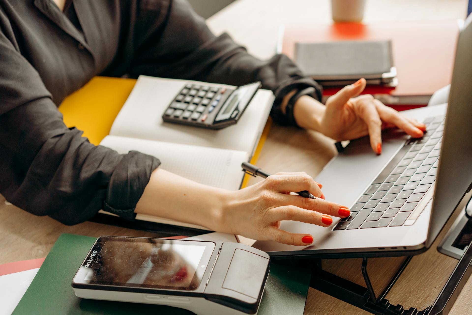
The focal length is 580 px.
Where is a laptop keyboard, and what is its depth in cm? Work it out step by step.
Location: (401, 184)
Edge pixels: (348, 229), (444, 116)
Span in pixels = √((444 − 348)² + (229 − 116)²) = 148 px
Real span ≈ 17.9 cm
Distance from the camera = focal length × real span ÷ span in pixels = 580 × 17.9 ÷ 148 = 70.1 cm
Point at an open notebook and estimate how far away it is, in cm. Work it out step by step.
Location: (186, 140)
Edge pixels: (114, 121), (253, 150)
Span in pixels = √((253 − 114)² + (150 − 121)²) = 142 px
Real span ≈ 20.3 cm
Distance from the camera = focal length × real span ÷ span in pixels = 580 × 20.3 ÷ 142 = 82.9 cm
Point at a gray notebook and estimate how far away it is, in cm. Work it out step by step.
Location: (347, 60)
Edge pixels: (295, 56), (392, 63)
Span in pixels = √((392 − 295)² + (63 − 56)²) = 97 px
Real span ≈ 16.6 cm
Distance from the camera = focal length × real span ÷ span in pixels = 580 × 16.6 ÷ 97 = 99.3 cm
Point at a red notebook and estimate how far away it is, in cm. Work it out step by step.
Location: (407, 51)
Edge pixels: (284, 31), (451, 65)
Span in pixels = √((451 − 284)² + (65 − 31)²) = 170 px
Real span ≈ 29.8 cm
Distance from the camera = focal length × real span ÷ span in pixels = 580 × 29.8 ÷ 170 = 101.7 cm
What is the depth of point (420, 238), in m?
0.61
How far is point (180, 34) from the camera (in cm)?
98.2
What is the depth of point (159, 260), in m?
0.66
